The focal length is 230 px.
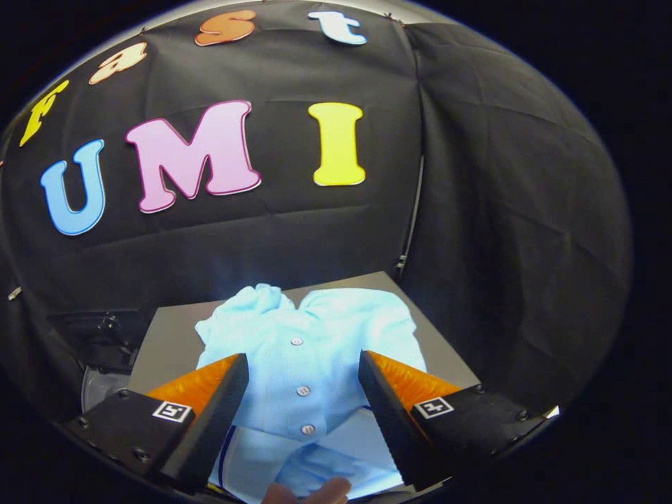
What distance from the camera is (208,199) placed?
526mm

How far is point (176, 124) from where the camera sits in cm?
39.2

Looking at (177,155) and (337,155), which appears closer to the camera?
(177,155)

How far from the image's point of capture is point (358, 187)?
65.9 cm

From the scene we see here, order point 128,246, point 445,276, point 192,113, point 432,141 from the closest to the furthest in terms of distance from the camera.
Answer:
point 192,113 → point 128,246 → point 432,141 → point 445,276

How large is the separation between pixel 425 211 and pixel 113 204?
3.205 feet

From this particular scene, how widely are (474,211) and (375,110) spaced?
0.442m

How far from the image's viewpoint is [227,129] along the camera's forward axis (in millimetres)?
458

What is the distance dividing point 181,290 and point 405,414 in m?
0.737

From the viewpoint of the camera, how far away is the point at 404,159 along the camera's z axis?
66.1 centimetres

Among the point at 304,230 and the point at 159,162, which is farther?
the point at 304,230

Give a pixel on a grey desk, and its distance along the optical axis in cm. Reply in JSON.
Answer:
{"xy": [166, 336], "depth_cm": 21.7}

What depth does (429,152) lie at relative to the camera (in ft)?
2.097

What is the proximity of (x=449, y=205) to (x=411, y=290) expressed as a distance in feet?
1.335

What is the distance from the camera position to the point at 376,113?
55.8 centimetres

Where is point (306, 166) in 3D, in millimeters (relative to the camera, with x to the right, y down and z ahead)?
(-72, -267, 579)

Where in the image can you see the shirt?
[306,350]

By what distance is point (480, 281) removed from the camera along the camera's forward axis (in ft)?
1.951

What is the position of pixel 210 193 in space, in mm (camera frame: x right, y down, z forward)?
(-323, -182, 520)
